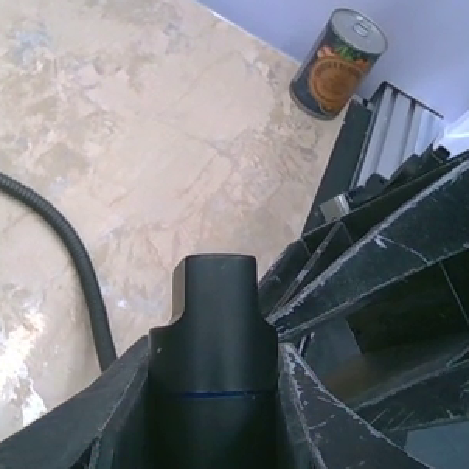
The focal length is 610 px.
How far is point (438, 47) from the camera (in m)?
0.780
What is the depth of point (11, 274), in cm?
47.9
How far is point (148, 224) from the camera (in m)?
0.560
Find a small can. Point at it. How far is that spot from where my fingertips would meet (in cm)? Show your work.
Where the fingertips would meet: pixel (217, 350), depth ≈ 14.8 cm
Small can: pixel (350, 44), depth ≈ 66.7 cm
Ahead = object depth − fingertip depth = 66.7 − 14.8 = 51.9 cm
Right of the fingertips ≈ 11.8 cm
Down from the fingertips ≈ -25.2 cm
Straight-line distance = √(ahead² + right² + down²) = √(51.9² + 11.8² + (-25.2)²) = 58.9 cm
